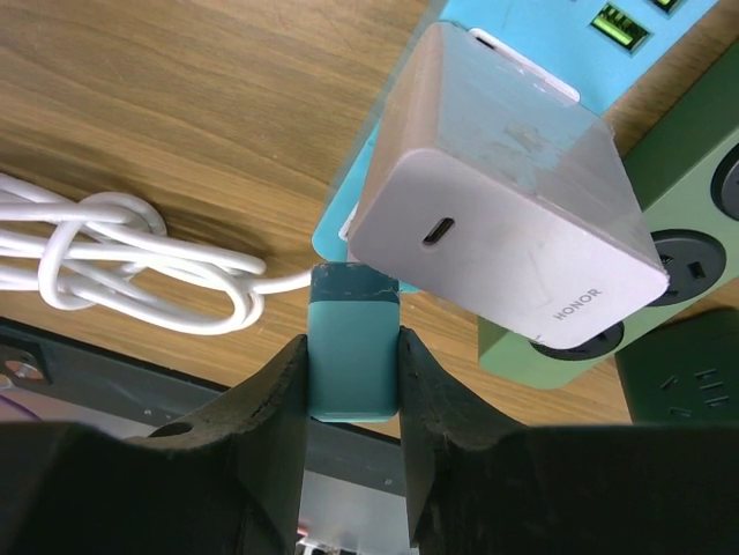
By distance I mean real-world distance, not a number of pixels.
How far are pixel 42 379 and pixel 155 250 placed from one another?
0.305 metres

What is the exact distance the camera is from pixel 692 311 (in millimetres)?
206

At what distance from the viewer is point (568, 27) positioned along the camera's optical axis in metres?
0.103

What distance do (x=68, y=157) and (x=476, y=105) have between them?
0.190 m

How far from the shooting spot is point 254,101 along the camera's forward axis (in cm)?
16.2

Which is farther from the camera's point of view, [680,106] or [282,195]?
[282,195]

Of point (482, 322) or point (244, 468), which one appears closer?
point (244, 468)

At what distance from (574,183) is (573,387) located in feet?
0.738

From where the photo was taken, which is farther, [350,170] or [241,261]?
[241,261]

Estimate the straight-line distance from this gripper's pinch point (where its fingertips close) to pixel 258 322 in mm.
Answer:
141

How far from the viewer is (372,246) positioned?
0.088m

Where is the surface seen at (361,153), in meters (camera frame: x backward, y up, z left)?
(-0.139, 0.039, 0.003)

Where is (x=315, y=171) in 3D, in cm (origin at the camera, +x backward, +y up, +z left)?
(-18.2, 4.3, 2.2)

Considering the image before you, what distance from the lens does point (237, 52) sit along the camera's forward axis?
14.9 centimetres

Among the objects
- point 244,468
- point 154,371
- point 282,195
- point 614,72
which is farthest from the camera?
point 154,371

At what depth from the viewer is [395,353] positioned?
12.7 centimetres

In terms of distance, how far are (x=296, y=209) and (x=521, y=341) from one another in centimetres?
11.3

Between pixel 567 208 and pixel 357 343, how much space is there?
7.0cm

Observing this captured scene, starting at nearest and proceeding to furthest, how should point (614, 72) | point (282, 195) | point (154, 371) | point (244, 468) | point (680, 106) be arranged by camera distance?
point (244, 468), point (614, 72), point (680, 106), point (282, 195), point (154, 371)

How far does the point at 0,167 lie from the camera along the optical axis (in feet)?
0.687

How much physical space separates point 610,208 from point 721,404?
148mm

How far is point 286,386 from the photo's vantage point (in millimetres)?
97

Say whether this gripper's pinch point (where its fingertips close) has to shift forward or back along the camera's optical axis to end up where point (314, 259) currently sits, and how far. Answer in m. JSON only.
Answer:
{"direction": "forward", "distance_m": 0.074}

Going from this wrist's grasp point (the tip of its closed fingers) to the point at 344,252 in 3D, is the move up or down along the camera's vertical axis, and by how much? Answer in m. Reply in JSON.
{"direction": "up", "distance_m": 0.029}

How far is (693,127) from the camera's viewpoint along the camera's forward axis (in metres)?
0.128

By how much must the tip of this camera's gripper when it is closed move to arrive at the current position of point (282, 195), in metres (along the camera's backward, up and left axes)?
(-0.046, 0.055, 0.033)

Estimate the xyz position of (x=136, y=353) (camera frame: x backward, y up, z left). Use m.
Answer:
(-0.341, -0.055, 0.177)
